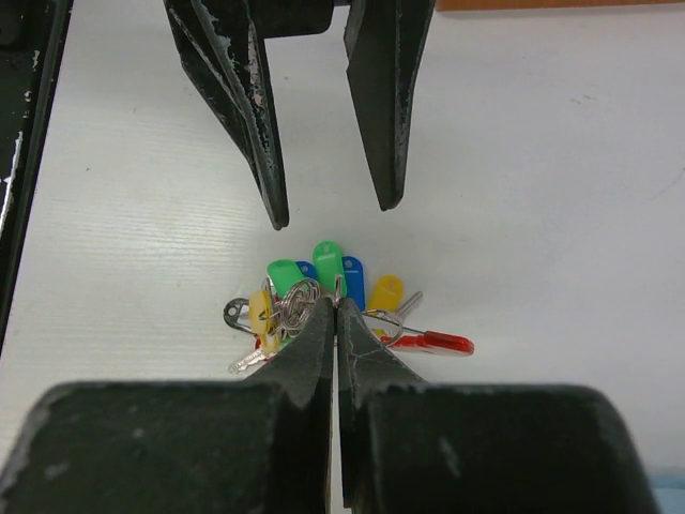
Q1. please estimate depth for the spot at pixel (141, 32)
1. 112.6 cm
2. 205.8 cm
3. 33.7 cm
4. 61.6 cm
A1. 3

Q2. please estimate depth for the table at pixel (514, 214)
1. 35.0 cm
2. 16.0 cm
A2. 1

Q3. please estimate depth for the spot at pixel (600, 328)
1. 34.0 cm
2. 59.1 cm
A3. 1

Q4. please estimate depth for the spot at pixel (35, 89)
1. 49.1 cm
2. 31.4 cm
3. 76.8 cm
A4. 2

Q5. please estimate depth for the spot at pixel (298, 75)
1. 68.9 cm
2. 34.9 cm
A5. 2

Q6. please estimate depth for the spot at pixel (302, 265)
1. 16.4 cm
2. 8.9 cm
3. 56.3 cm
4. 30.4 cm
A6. 4

